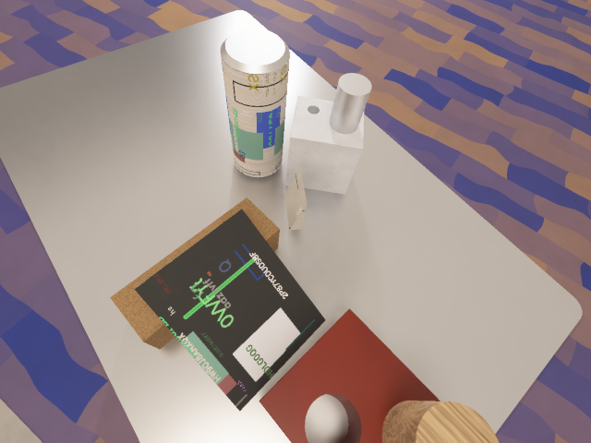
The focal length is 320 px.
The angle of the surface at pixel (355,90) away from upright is 88 deg.
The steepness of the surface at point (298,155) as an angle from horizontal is 90 deg.
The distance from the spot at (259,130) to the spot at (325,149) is 6.1 cm.
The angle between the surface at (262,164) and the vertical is 0 deg.
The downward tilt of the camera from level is 61 deg.
